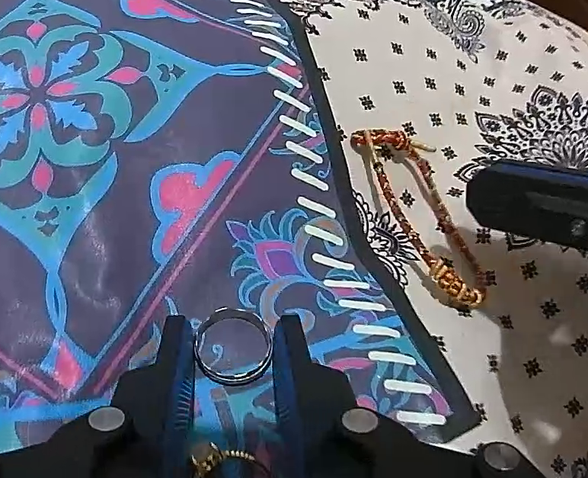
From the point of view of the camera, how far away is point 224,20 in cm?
17.1

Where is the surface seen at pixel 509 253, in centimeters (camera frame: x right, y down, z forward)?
(8.4, 0.6, 16.9)

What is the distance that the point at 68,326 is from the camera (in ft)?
0.361

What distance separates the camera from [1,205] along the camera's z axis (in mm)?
118

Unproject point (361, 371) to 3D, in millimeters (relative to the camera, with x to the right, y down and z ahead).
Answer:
(20, 38, 130)

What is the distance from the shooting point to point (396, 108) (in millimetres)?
189

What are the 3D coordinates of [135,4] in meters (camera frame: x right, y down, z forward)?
(-0.061, -0.093, 0.161)

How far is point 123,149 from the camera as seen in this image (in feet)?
0.445

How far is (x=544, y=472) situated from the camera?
12.8 cm

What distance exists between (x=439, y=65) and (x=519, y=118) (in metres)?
0.047

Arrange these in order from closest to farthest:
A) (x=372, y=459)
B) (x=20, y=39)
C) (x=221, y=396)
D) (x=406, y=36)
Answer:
(x=372, y=459) → (x=221, y=396) → (x=20, y=39) → (x=406, y=36)

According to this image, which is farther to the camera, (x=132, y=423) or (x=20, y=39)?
(x=20, y=39)

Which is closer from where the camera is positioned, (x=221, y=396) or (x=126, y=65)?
(x=221, y=396)

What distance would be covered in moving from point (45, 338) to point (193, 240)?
52mm

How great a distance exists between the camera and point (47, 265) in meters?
0.115

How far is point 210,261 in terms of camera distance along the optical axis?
135 millimetres

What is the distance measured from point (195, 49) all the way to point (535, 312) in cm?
15.7

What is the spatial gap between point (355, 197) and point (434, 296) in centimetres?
4.5

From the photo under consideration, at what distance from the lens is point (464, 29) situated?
0.234 metres

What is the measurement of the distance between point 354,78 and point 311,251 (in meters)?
0.079

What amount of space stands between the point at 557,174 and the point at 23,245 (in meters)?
0.151

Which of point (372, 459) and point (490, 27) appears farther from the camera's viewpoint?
point (490, 27)

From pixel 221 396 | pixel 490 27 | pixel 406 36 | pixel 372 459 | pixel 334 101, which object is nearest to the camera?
pixel 372 459
